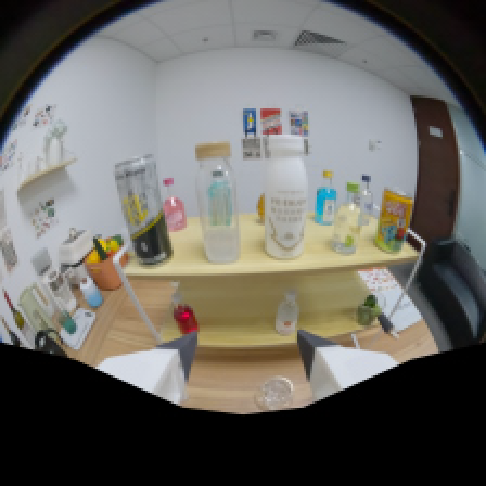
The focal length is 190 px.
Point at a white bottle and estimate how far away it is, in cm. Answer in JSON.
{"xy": [285, 174], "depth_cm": 18.9}
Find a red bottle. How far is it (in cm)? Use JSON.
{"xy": [185, 315], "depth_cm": 30.0}
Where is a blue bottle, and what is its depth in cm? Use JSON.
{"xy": [326, 198], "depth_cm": 30.0}
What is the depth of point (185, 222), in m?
0.345
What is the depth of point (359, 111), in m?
1.450
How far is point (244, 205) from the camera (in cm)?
208.9
